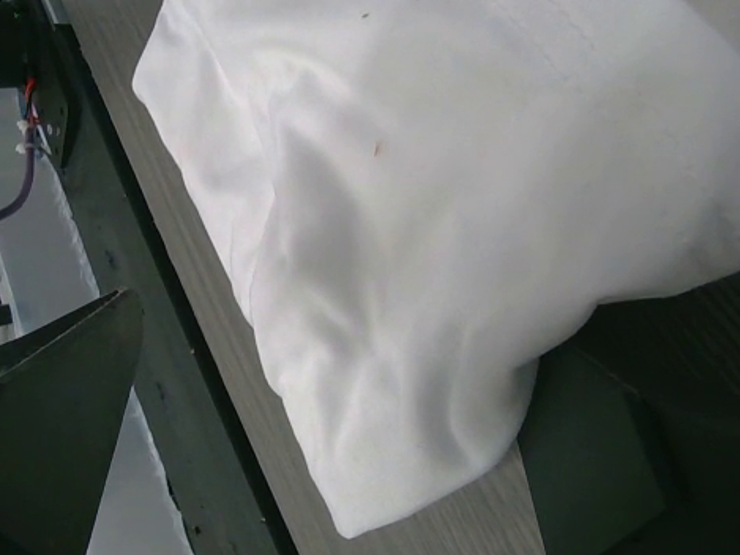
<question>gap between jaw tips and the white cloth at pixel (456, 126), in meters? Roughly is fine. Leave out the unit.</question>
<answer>0.06</answer>
